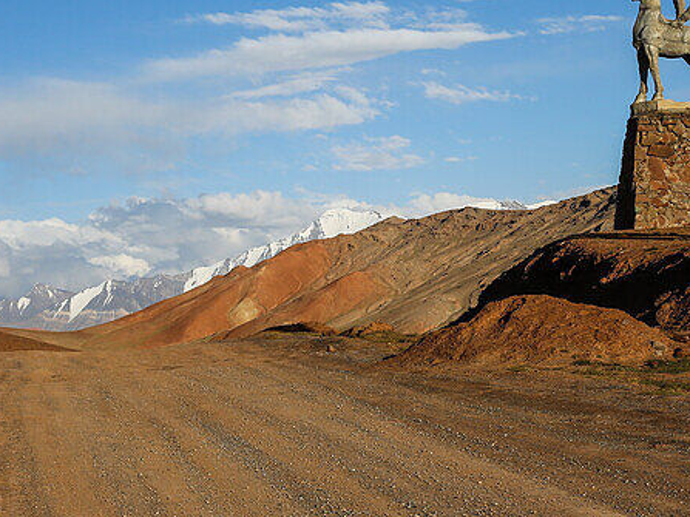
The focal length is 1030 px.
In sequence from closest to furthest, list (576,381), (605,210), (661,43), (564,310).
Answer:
(576,381) → (564,310) → (661,43) → (605,210)

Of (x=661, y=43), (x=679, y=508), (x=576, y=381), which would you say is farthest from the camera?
(x=661, y=43)

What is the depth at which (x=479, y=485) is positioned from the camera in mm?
10321

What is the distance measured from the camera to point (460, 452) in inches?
476

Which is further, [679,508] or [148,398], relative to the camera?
[148,398]

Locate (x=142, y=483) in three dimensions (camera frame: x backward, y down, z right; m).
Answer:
(-11.36, 2.29, -2.02)

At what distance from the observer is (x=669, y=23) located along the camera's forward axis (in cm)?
3079

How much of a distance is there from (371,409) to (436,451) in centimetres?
382

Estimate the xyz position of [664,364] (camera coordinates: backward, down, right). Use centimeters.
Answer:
(-1918, 203, 605)

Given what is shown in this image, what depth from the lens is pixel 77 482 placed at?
11.6 metres

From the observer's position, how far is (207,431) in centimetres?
1457

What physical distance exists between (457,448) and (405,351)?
12467 millimetres

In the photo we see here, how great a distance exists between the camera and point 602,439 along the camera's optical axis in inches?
492

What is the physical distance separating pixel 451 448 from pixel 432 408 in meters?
3.50

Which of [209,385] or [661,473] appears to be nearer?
[661,473]

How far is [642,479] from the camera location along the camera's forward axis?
1015 centimetres

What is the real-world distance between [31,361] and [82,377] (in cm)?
541

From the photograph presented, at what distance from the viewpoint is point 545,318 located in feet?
73.0

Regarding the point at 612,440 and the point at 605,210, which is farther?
the point at 605,210

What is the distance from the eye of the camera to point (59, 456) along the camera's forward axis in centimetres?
1316

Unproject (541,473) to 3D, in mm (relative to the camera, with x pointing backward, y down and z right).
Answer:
(-10741, 2207, 2042)

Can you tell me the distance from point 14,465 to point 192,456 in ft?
6.35

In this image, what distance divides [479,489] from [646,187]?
22.6 metres
